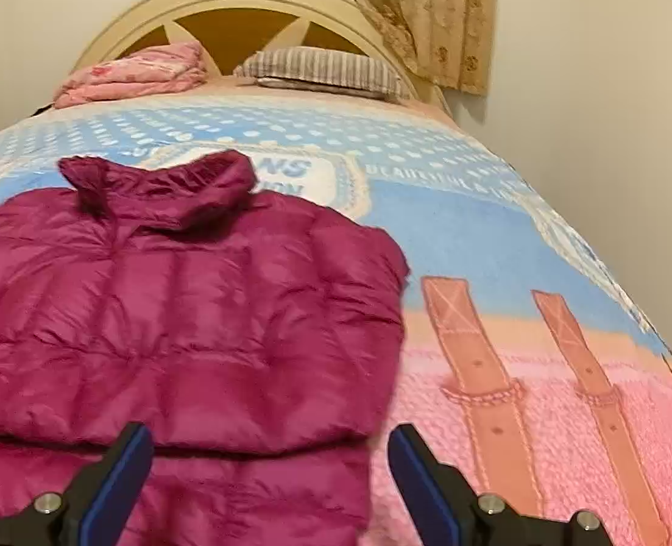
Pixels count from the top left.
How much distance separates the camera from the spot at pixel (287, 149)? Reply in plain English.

That's 0.58 metres.

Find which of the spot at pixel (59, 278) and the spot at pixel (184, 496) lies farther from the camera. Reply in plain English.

The spot at pixel (59, 278), I'd say.

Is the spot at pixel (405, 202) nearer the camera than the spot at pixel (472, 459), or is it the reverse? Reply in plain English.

The spot at pixel (472, 459) is nearer the lens.

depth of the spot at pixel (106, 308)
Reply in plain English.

That's 0.18 metres.

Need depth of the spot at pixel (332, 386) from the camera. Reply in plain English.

The camera is 0.16 metres from the spot at pixel (332, 386).

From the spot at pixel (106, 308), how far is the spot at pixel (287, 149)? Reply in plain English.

It's about 0.45 metres.

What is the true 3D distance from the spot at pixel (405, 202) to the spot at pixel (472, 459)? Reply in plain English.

Somewhere around 0.33 metres.

